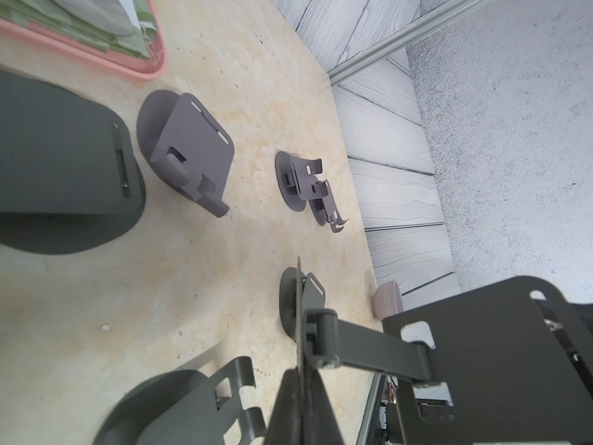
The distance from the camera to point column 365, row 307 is 58.1 cm.
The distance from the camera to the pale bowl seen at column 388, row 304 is 57.7 cm.
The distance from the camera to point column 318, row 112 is 58.3 cm.
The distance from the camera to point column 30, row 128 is 10.9 cm.
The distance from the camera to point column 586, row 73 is 55.5 cm.
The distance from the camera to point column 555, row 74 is 57.4 cm.
